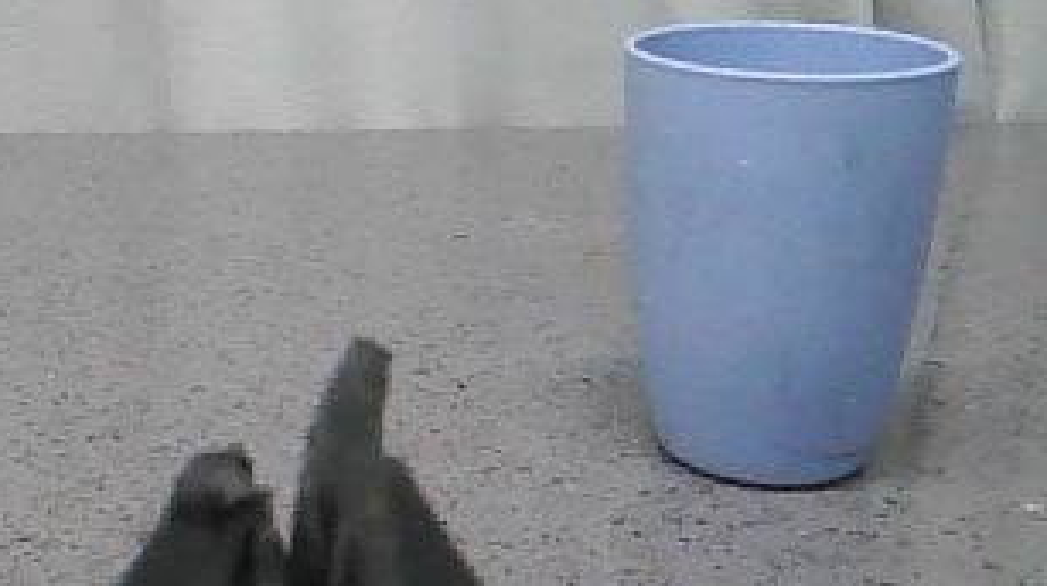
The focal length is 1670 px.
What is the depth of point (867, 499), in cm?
40.9
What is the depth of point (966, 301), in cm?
55.6
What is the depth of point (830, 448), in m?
0.408
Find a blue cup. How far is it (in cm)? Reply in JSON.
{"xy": [786, 253], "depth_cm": 38.6}
